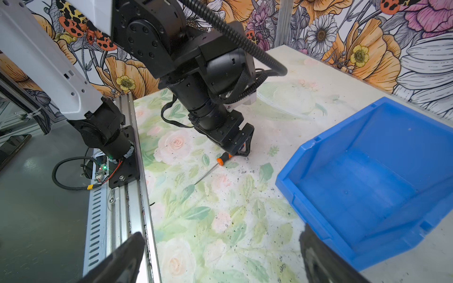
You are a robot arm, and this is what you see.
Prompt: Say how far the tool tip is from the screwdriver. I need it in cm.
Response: The gap from the gripper tips to the screwdriver is around 28.8 centimetres.

